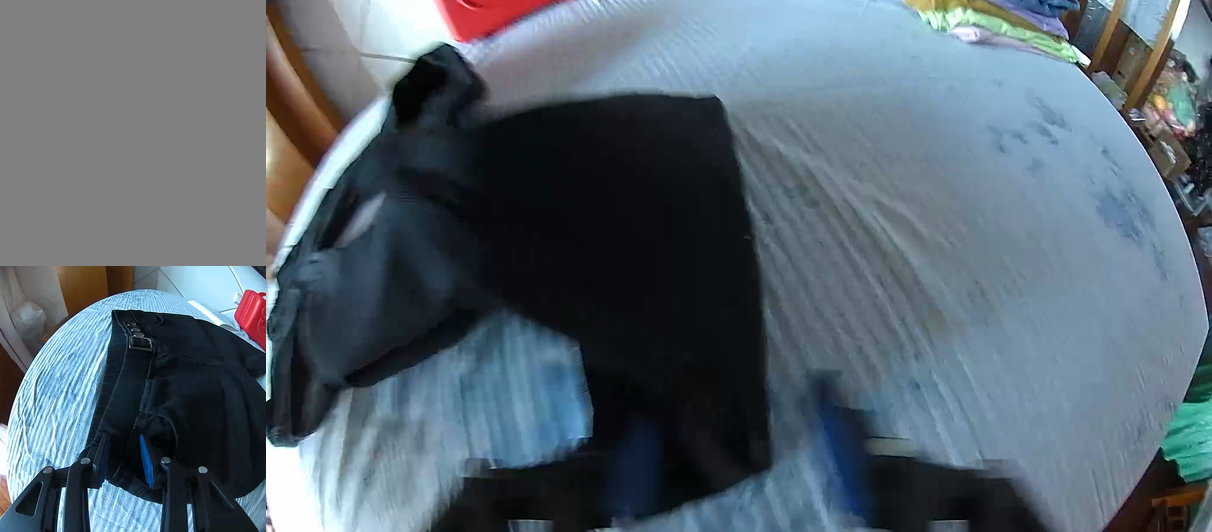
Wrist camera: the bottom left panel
[INFO] est. distance the buckle at x=140, y=343 to the blue-white striped table cover at x=60, y=393: 5 inches
[INFO] est. distance pixel x=112, y=448 to pixel x=133, y=431: 1 inch
[INFO] est. distance pixel x=61, y=424 to pixel x=122, y=351: 5 inches
[INFO] est. distance pixel x=26, y=430 to pixel x=170, y=418: 7 inches
